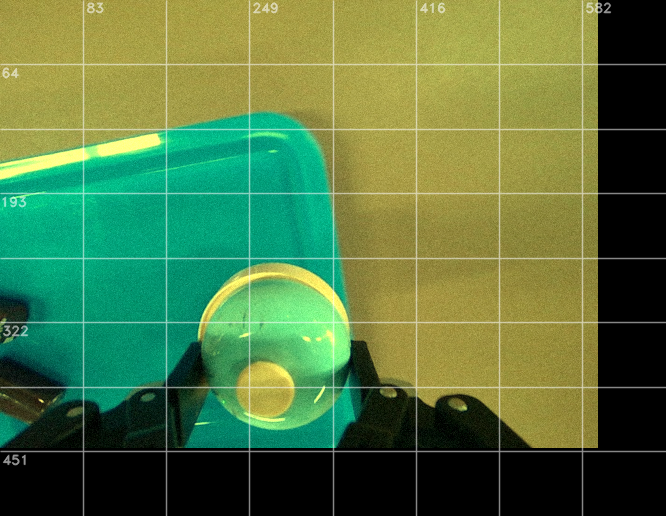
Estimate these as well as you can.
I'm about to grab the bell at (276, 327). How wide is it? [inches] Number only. 2.1
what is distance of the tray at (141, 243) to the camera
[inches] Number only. 10.5
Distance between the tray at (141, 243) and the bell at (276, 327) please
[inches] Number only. 7.3
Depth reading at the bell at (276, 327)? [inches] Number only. 4.7
